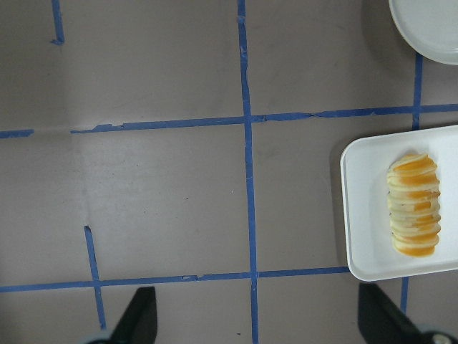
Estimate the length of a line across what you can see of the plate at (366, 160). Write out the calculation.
Real size: about 22.1 cm
Opposite edges: (398, 133), (408, 275)
Apparent size = sqrt((408 - 398)^2 + (275 - 133)^2) = 142 px
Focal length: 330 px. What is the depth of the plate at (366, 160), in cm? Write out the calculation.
Distance = focal length * real size / apparent size = 330 * 22.1 / 142 = 51.4 cm
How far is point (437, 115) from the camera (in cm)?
46.4
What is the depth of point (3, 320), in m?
0.527
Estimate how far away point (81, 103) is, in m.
0.455
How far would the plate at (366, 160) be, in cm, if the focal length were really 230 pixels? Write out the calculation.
Distance = focal length * real size / apparent size = 230 * 22.1 / 142 = 35.8 cm
